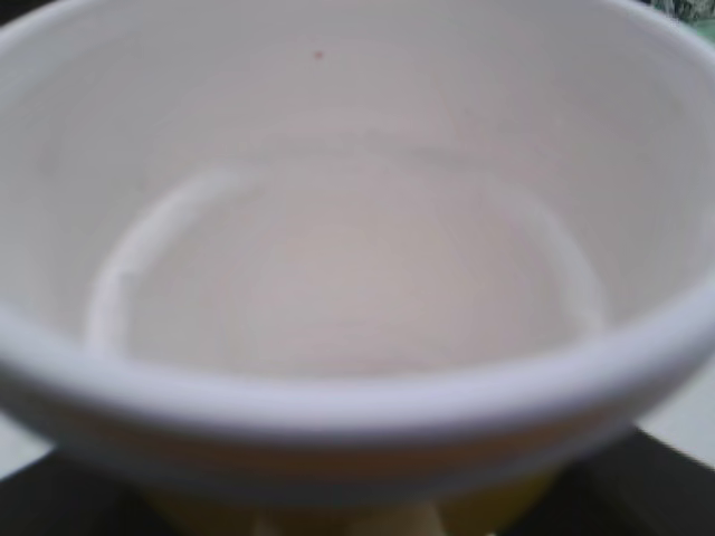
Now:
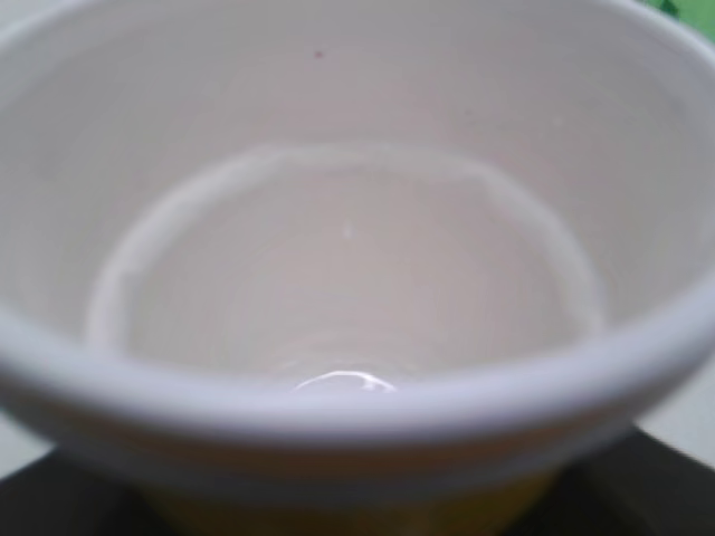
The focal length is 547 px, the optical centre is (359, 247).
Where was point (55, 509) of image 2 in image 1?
on the gripper
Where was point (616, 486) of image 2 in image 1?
on the gripper
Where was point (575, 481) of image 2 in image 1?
on the gripper
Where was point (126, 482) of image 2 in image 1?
on the gripper
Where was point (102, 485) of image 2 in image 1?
on the gripper
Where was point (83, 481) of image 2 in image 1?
on the gripper
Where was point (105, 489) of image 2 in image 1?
on the gripper
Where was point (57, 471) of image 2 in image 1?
on the gripper
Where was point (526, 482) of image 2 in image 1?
on the gripper
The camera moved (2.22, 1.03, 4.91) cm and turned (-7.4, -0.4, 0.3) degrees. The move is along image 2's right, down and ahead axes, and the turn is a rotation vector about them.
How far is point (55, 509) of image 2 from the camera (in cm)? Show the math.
Match in image 1: it moves with the camera, so can't triangulate
Depth ≈ 5.7 cm
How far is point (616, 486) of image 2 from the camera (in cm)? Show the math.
Match in image 1: it moves with the camera, so can't triangulate
Depth ≈ 6.3 cm
